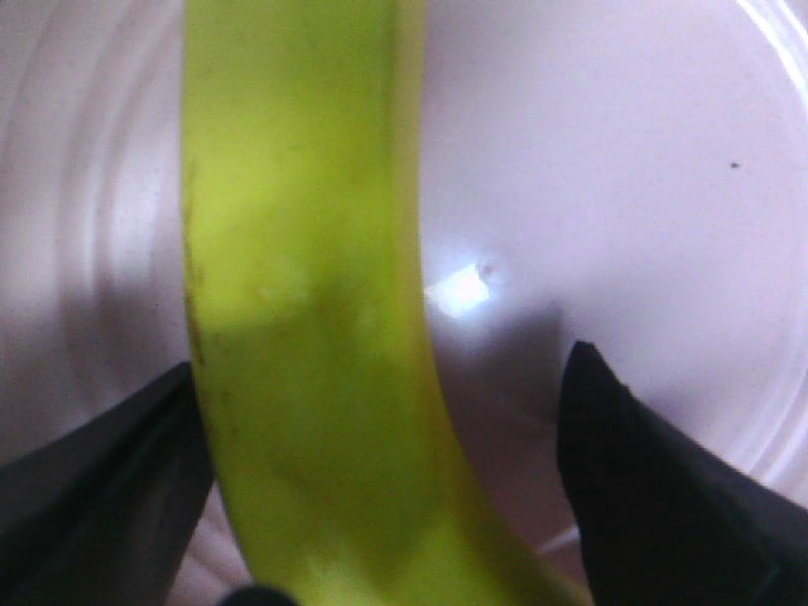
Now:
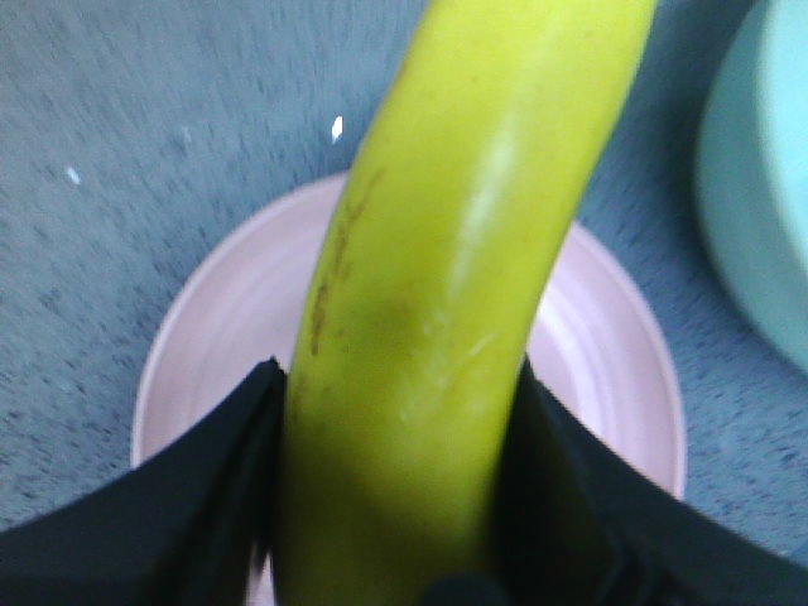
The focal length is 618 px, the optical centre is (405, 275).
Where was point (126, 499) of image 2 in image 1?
on the gripper
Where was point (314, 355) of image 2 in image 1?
moved
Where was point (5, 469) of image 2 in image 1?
out of view
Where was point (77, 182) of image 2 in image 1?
out of view
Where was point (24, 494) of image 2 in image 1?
out of view
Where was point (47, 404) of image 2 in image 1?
out of view
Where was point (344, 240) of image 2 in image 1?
moved
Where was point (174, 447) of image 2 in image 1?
on the gripper
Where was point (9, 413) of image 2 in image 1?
out of view
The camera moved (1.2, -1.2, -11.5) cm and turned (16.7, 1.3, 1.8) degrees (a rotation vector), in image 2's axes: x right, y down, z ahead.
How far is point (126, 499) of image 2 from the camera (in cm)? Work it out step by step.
Same point in image 1: it moves with the camera, so can't triangulate
Depth by eye ≈ 7.0 cm
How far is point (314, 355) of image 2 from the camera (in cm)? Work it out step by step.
Same point in image 1: it moved, so can't triangulate
Depth by eye ≈ 9.4 cm
